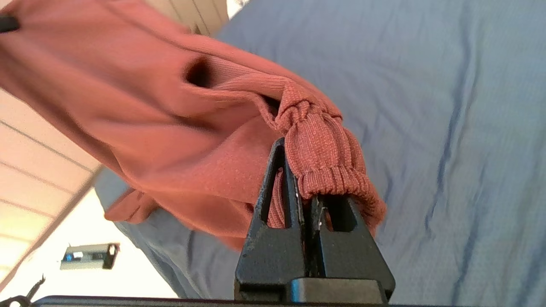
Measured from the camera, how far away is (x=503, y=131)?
1.378 feet

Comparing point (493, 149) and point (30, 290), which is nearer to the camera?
point (493, 149)

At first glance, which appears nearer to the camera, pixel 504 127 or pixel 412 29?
pixel 504 127

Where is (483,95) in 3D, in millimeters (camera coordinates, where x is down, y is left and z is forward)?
(-98, -351, 457)

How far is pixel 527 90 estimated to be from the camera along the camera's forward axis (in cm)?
43.2

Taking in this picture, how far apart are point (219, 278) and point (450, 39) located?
2.011ft

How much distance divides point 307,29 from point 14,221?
137.6 centimetres

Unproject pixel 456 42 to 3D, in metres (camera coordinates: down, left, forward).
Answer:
(-0.210, -0.343, 0.512)

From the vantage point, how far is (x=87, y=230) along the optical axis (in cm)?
123.7

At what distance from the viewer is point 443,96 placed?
486 millimetres

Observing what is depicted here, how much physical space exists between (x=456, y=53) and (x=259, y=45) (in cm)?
41.8

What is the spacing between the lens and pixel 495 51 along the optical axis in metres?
0.477

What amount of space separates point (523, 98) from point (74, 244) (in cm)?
158.6

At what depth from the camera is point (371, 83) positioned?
54.9cm

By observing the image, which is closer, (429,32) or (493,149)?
(493,149)

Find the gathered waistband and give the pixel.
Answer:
(324, 154)

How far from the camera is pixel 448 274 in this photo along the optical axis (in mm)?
357

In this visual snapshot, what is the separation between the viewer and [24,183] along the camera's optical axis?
109.0 centimetres
